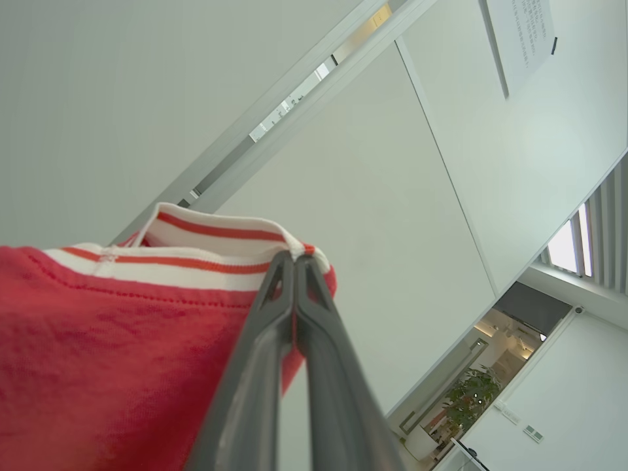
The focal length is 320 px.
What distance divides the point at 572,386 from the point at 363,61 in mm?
3856

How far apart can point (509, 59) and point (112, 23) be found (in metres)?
0.934

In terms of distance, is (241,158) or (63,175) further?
(241,158)

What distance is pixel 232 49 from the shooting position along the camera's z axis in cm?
48.3

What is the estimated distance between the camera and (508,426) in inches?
128.13

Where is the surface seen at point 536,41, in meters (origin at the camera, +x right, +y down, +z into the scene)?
(0.608, -0.530, 0.906)

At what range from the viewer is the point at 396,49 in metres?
0.653

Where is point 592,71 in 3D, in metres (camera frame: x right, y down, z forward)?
(0.921, -0.543, 1.104)

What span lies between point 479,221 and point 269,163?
0.736m

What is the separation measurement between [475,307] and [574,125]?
0.706 metres

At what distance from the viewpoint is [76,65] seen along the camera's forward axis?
1.270 feet

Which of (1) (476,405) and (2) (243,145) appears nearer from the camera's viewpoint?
(2) (243,145)

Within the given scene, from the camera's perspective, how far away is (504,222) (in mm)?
1106

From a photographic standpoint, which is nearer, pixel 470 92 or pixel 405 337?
pixel 470 92

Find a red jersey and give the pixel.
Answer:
[27, 341]

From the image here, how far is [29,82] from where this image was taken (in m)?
0.366

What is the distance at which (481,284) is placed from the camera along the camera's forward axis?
1146mm

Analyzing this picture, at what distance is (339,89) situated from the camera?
612 mm
